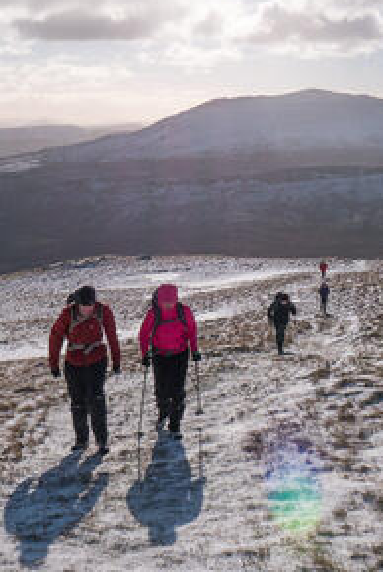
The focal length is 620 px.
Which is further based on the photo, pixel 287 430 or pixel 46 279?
pixel 46 279

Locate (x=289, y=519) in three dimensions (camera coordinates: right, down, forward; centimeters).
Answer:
(114, 264, 730)

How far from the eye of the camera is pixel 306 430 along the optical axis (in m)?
10.1

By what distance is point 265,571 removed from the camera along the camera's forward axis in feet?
20.6

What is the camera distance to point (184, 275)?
144 ft

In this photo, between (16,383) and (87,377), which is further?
(16,383)

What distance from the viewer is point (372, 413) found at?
34.2 feet

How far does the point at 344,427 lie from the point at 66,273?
38855mm

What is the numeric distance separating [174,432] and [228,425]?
980 mm

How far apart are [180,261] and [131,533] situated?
137 ft

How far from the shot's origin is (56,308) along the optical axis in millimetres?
33768

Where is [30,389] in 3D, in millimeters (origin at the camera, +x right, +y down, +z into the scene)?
(-3696, 2370, 15174)

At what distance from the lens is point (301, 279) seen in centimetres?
3397

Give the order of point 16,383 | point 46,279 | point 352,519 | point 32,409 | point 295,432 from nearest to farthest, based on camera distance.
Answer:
point 352,519 → point 295,432 → point 32,409 → point 16,383 → point 46,279

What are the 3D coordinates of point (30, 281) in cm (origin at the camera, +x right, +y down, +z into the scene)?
(-1137, -46, 4560)

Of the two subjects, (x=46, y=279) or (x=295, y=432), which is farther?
(x=46, y=279)

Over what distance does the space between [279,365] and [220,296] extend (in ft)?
55.9

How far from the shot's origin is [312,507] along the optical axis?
7494 mm

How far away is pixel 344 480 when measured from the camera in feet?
26.7

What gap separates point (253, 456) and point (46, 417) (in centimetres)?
511

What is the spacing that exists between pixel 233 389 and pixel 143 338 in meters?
4.02

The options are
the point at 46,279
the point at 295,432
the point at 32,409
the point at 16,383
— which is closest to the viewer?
the point at 295,432

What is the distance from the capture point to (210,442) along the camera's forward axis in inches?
414
